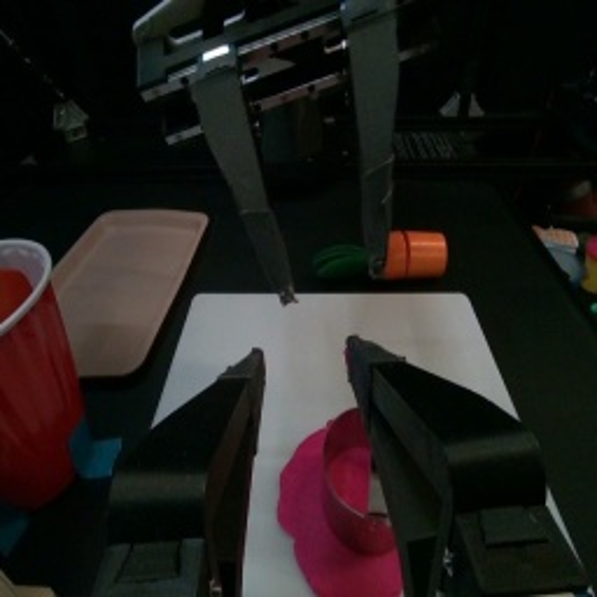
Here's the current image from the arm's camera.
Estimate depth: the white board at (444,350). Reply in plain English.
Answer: The white board at (444,350) appears at a camera distance of 303 millimetres.
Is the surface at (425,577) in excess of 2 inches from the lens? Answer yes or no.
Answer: Yes.
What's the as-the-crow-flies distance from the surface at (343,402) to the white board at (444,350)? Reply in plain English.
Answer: The direct distance between the surface at (343,402) and the white board at (444,350) works out to 95 millimetres.
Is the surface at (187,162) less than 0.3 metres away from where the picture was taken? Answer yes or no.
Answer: No.
